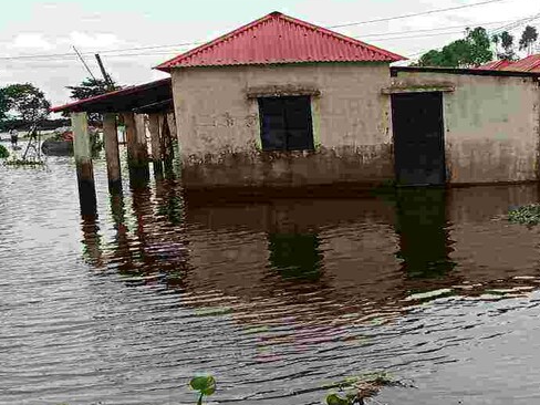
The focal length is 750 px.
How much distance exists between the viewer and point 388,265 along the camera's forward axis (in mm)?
10791

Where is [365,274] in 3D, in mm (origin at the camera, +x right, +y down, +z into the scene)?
(1317, 997, 10224)

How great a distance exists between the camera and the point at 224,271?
11.0 metres

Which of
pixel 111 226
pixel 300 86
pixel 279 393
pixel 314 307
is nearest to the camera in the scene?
pixel 279 393

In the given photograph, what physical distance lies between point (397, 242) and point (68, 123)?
2129 inches

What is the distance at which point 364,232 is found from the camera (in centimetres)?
1355

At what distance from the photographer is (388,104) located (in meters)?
19.2

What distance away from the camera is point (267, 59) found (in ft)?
62.4

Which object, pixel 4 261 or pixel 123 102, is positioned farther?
pixel 123 102

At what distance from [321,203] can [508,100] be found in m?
5.76

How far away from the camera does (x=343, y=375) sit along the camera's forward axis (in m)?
6.40

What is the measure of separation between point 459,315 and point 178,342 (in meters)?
3.01

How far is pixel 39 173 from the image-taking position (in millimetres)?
34792

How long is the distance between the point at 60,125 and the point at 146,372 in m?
54.4

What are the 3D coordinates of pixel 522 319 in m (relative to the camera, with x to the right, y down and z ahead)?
(2.67, 1.23, 7.76)

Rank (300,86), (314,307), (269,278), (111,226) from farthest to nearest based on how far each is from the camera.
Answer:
(300,86) > (111,226) > (269,278) > (314,307)

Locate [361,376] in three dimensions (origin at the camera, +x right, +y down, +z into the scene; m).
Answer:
(0.78, 1.49, 6.35)

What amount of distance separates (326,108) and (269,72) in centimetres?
175

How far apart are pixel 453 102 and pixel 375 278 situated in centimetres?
1032

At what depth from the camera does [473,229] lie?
43.4ft

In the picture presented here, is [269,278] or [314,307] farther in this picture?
[269,278]

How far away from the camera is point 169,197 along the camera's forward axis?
21.1 metres

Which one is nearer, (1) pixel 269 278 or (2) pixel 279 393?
(2) pixel 279 393
